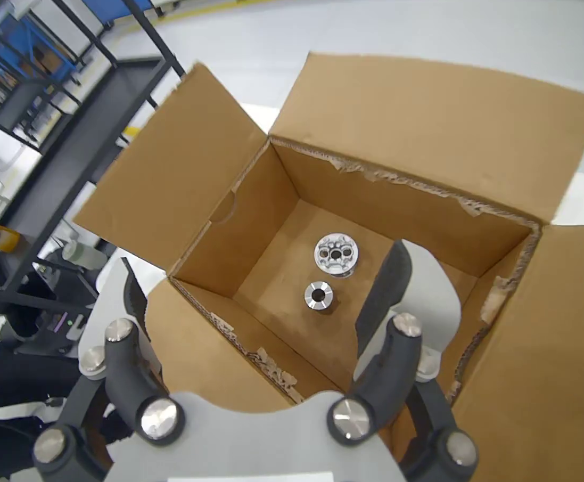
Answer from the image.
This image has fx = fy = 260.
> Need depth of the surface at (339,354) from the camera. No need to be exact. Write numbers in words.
Thirty-six centimetres
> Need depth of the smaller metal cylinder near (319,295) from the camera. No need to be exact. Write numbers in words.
Thirty-six centimetres
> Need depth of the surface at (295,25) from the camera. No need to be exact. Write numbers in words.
One hundred eighty-three centimetres
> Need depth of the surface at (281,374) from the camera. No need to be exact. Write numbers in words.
Twenty-six centimetres
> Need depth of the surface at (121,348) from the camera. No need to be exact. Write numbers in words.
Seven centimetres
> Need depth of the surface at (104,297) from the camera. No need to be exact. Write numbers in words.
Nine centimetres
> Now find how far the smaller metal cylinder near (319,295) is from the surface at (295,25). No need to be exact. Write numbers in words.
Two hundred twenty-five centimetres
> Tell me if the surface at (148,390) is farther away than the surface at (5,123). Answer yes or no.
No
